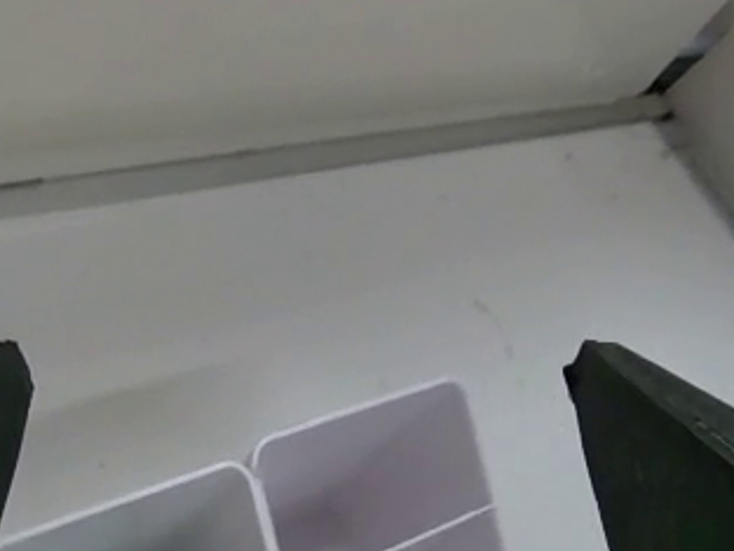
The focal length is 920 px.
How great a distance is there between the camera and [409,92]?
614 millimetres

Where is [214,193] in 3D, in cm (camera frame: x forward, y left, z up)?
(53.6, 9.0, 4.8)

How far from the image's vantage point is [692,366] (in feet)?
2.026

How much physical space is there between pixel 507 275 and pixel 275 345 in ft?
0.579

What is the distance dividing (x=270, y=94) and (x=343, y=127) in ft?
0.270

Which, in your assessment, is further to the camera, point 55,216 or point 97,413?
point 55,216

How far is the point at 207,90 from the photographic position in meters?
0.512

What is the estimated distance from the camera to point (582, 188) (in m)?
0.675

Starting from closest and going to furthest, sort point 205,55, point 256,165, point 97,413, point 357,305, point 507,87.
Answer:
point 97,413 < point 205,55 < point 357,305 < point 256,165 < point 507,87

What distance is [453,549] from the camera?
0.376 m

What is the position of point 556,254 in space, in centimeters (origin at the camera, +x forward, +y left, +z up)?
(62.5, -12.8, 1.5)

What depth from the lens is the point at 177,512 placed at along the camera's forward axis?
309 mm

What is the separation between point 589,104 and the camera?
754 millimetres

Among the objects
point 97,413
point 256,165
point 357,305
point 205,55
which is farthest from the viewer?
point 256,165

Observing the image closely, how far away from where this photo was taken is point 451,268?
0.578 metres

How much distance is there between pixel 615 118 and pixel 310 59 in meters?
0.328

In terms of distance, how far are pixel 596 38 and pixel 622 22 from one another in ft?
0.068

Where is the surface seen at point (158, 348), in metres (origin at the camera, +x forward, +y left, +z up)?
(0.466, 0.107, -0.037)

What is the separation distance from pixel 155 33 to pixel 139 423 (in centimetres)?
19.2

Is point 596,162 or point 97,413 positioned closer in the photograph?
point 97,413

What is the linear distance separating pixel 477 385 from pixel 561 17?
26.0 cm

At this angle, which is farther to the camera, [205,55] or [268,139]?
[268,139]

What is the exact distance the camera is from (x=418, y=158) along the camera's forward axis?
2.043ft
